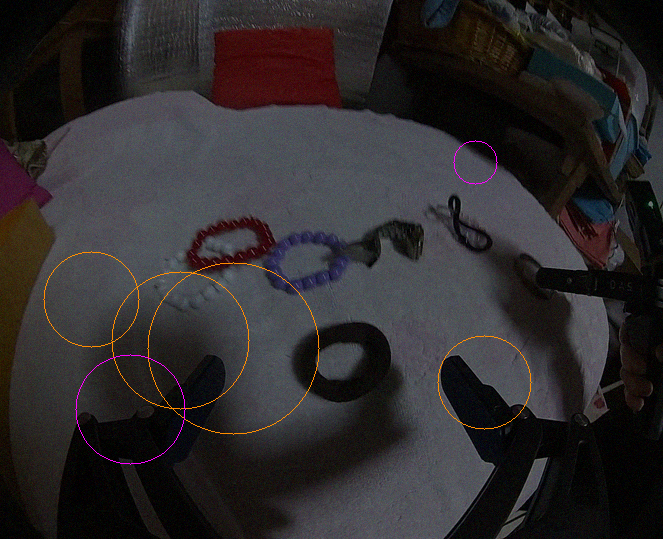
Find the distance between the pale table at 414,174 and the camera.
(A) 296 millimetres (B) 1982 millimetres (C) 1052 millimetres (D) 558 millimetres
(A)
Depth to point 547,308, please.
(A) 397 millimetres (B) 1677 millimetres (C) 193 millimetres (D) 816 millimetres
(C)
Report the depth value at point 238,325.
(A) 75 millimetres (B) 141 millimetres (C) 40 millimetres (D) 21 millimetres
(B)
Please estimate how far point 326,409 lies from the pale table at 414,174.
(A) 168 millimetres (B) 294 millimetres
(B)
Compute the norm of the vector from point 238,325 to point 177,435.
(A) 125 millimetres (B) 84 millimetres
(B)
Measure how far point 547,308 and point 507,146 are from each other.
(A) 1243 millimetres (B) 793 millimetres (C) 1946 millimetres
(B)
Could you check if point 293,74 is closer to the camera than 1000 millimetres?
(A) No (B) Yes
(B)
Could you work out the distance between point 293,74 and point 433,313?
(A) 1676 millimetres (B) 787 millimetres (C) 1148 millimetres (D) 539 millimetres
(B)
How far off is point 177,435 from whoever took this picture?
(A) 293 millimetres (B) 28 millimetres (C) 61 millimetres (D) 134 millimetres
(C)
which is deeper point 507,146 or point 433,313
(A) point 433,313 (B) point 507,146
(B)
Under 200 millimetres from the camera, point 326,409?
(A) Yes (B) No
(A)
